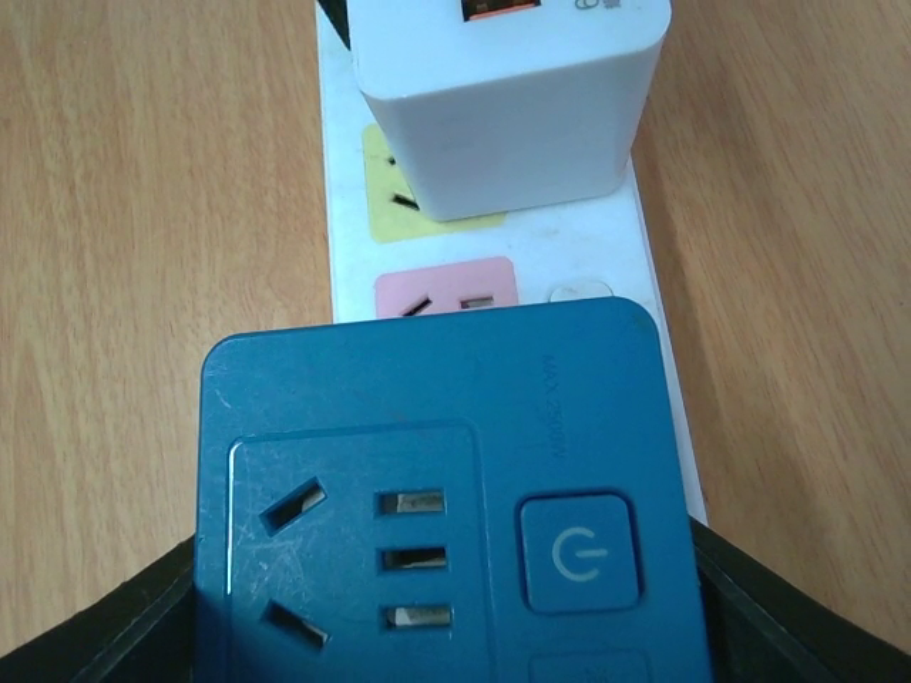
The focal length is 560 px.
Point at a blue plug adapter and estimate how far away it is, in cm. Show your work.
Position in the image: (441, 497)
Edges: (199, 490), (682, 490)
Size in pixels = 682 - 199 = 483 px
Actual size ~ 5.8 cm
Depth = focal length * actual size / size in pixels = 560 * 5.8 / 483 = 6.7 cm
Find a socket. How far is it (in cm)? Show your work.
Position in the image: (481, 283)
Edges: (376, 295), (514, 280)
Size in pixels = sqrt((514 - 376)**2 + (295 - 280)**2) = 139 px
Actual size ~ 3.3 cm
Depth = focal length * actual size / size in pixels = 560 * 3.3 / 139 = 13.3 cm
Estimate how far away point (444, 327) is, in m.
0.071
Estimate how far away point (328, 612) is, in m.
0.065
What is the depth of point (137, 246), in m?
0.183
